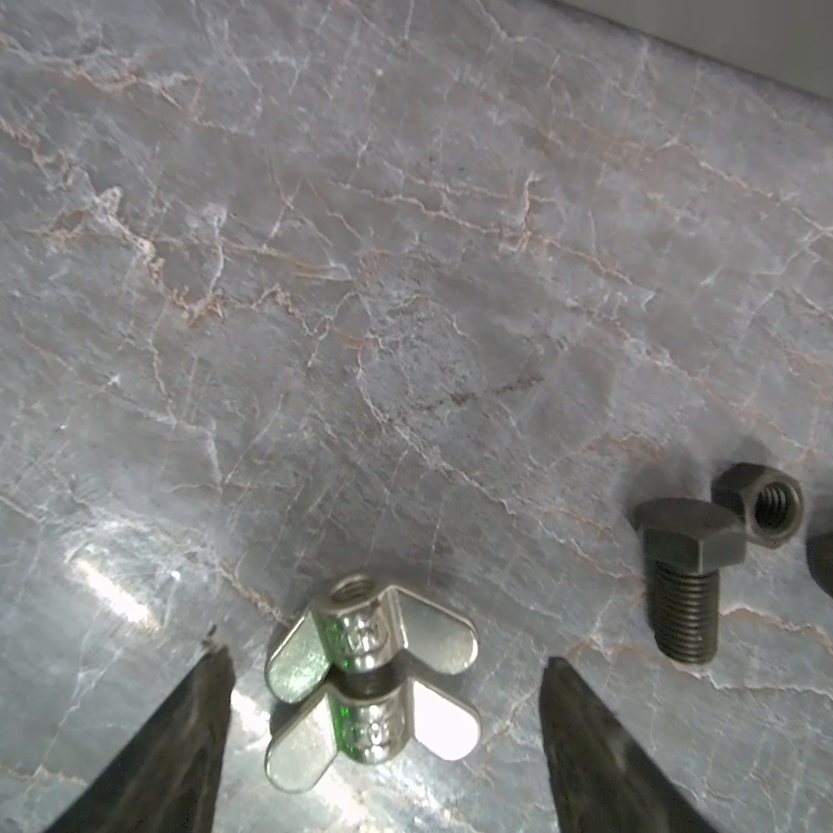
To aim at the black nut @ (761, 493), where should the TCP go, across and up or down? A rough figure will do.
right by 12 cm / up by 0 cm
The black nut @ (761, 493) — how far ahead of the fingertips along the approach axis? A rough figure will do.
roughly 5 cm
